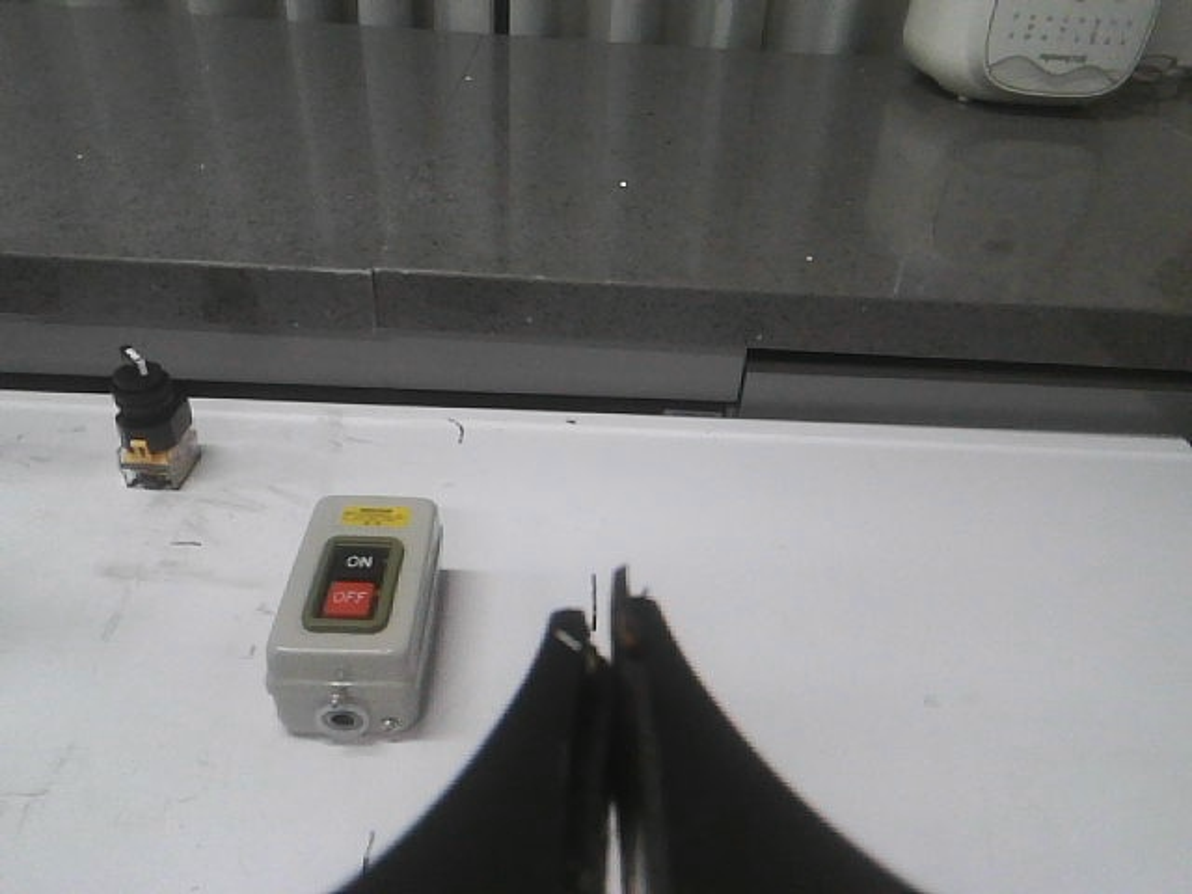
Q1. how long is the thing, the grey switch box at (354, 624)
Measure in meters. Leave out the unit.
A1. 0.106

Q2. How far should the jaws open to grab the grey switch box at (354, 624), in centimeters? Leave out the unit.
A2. 6.4

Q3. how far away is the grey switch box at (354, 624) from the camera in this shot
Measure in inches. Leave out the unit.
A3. 13.9

